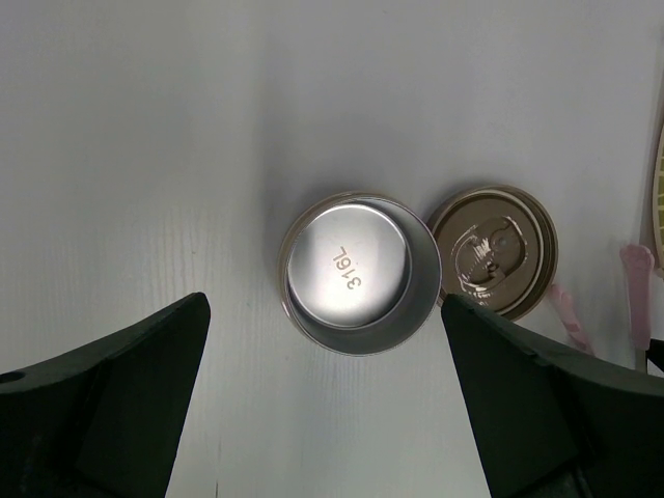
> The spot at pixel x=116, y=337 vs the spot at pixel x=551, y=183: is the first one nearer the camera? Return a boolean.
True
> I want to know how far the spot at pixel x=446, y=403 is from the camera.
351 millimeters
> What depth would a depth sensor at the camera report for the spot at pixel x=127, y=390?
90 millimeters
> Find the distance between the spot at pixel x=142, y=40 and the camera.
281 millimeters
